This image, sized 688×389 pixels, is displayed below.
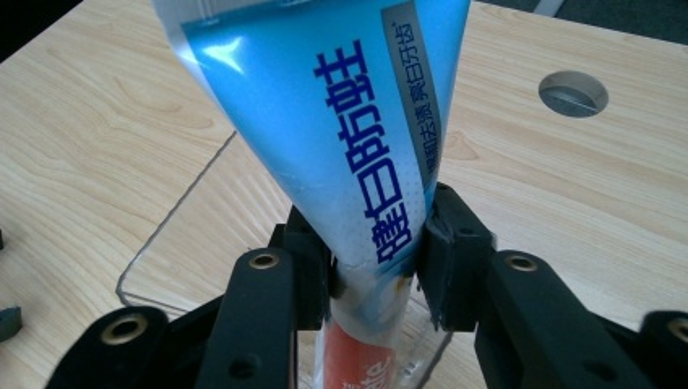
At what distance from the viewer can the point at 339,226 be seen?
7.4 centimetres

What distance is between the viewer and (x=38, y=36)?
16.08 inches

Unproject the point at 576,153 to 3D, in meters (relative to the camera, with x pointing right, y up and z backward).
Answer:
(0.167, 0.029, -0.251)

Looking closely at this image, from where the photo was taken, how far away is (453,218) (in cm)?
8.2

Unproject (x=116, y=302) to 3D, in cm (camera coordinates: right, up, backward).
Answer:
(-15.6, -7.4, -24.1)

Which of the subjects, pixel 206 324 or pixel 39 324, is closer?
pixel 206 324

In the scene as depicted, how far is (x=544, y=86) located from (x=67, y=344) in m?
0.397

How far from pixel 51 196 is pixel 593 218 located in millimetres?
411

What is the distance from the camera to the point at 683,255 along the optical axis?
0.210 m

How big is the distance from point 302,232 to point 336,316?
0.026 meters

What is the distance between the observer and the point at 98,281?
0.250 meters

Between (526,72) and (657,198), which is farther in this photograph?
(526,72)

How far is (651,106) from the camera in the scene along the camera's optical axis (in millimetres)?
261

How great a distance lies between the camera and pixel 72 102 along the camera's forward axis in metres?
0.345

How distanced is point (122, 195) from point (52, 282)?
3.04 inches

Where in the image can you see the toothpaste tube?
[325,122]

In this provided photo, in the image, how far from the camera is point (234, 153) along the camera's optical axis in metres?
0.289
